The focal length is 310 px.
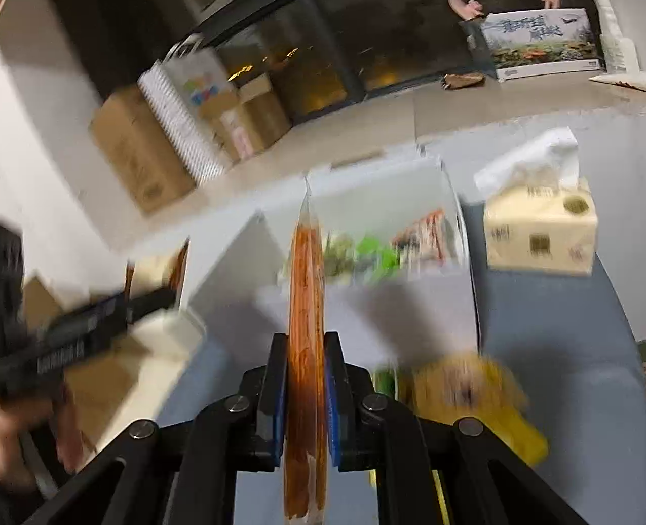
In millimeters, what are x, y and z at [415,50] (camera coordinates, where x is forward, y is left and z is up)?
(739, -286, 625)

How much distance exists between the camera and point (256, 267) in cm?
44.6

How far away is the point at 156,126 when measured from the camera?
76.1 cm

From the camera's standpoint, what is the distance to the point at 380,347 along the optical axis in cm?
27.6

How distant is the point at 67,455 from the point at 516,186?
47.6cm

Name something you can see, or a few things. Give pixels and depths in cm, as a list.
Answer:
- tissue box [540,231]: 26.3 cm
- blue tabletop [561,343]: 22.2 cm
- white bin [434,186]: 37.0 cm

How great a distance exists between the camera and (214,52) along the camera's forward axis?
0.866 meters

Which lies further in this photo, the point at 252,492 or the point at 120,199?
the point at 120,199

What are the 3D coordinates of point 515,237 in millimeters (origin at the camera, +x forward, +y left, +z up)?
(287, -206, 26)

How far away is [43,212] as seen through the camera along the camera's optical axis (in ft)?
2.689

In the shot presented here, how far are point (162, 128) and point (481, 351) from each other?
94.3cm

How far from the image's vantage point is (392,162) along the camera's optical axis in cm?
43.9

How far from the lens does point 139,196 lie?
889 millimetres

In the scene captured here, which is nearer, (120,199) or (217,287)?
(217,287)

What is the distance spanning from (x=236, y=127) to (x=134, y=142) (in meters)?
0.314

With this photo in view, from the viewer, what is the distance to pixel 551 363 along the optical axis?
214 mm

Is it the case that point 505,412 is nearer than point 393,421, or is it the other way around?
point 393,421

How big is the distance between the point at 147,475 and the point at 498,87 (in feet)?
2.354
